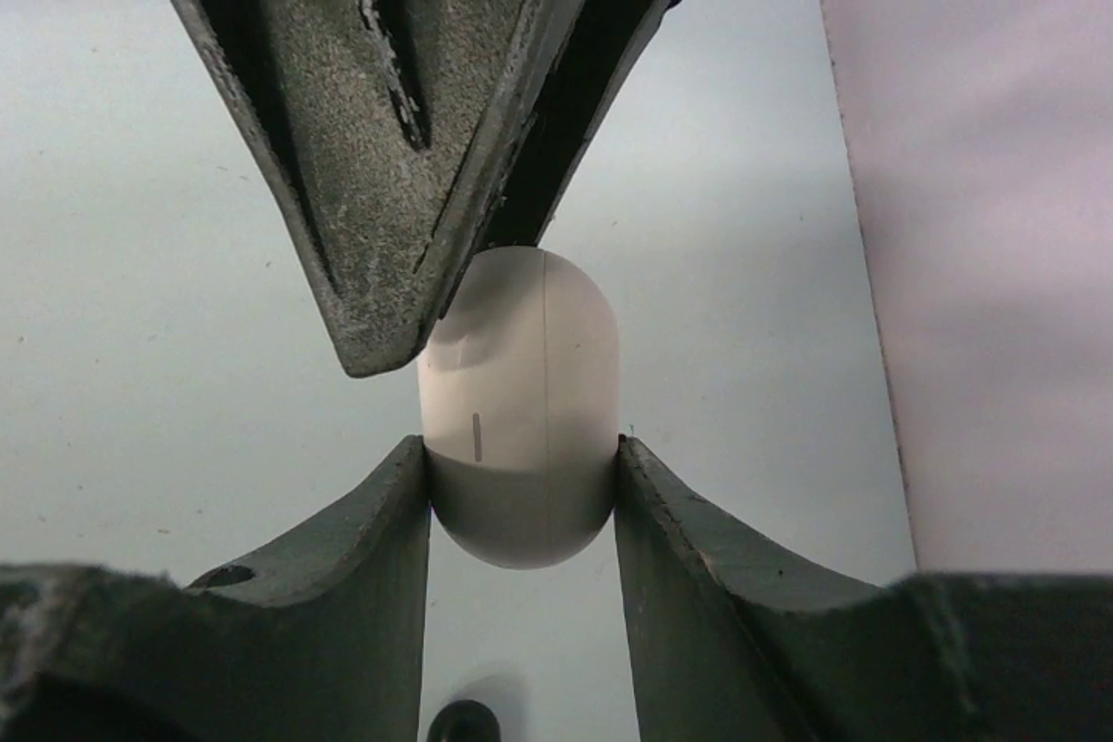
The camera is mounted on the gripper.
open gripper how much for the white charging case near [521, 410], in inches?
around 1.5 inches
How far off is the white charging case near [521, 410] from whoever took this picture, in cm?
around 12.4 centimetres
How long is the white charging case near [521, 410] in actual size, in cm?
around 6.5 centimetres
